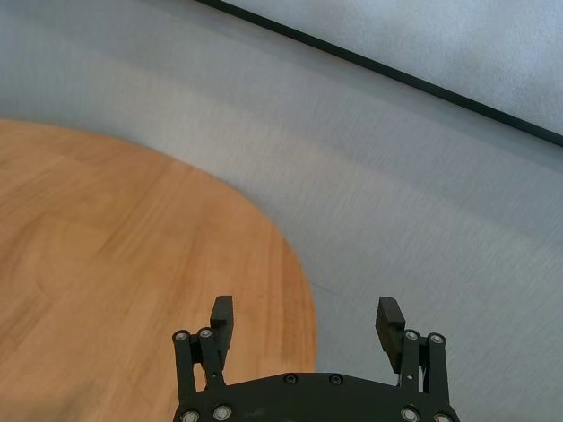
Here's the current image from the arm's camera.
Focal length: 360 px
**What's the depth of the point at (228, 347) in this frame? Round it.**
Approximately 15 centimeters.

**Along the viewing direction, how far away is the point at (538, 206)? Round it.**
Looks like 48 centimeters.

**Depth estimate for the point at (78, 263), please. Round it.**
I'd say 33 centimeters.

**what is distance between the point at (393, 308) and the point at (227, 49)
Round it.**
46 centimeters or so.

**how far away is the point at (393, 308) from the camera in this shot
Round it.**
15 centimeters, roughly.

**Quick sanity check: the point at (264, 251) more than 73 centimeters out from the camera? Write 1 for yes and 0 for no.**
0

